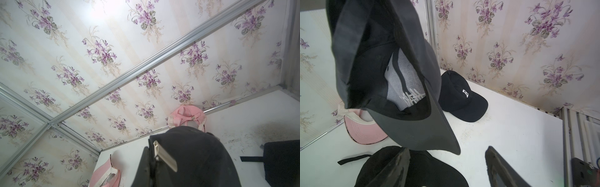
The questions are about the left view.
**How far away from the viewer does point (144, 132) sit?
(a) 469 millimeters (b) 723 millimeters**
(b)

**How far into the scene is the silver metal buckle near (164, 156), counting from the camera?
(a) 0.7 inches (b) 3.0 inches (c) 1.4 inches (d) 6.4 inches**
(b)

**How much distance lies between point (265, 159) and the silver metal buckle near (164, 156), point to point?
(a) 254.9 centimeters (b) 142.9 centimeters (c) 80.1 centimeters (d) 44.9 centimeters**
(d)

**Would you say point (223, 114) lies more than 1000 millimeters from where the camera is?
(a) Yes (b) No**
(b)

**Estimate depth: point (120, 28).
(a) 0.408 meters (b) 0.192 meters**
(a)

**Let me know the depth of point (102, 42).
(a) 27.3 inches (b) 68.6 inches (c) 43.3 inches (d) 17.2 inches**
(d)

